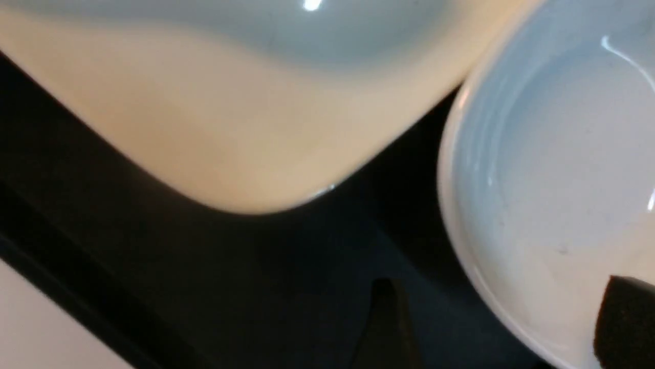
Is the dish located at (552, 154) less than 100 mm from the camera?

No.

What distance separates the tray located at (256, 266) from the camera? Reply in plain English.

That's 160 mm.

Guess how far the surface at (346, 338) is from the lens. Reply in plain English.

It's about 174 mm away.

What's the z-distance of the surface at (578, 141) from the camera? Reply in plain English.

Approximately 170 mm.

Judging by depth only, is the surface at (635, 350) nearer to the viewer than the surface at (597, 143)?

Yes.

